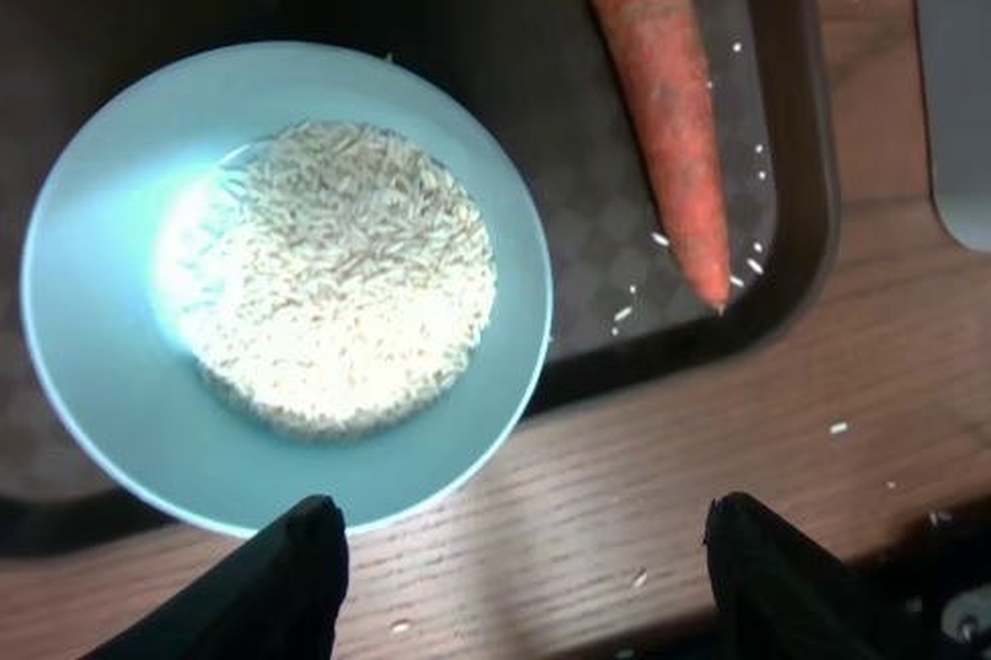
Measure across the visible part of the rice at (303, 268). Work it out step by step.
Physical span ≈ 8.3 cm
Endpoints: (205, 232), (479, 334)
Span in the image = √((479 − 205)² + (334 − 232)²) = 292 px
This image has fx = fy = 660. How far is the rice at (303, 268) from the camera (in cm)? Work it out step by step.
Distance = focal length × physical span / span in the image = 660 × 8.3 / 292 = 18.8 cm
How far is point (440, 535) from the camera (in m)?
0.227
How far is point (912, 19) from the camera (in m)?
0.223
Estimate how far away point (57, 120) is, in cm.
17.9
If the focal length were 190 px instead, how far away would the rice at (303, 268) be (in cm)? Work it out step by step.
Distance = focal length × physical span / span in the image = 190 × 8.3 / 292 = 5.4 cm
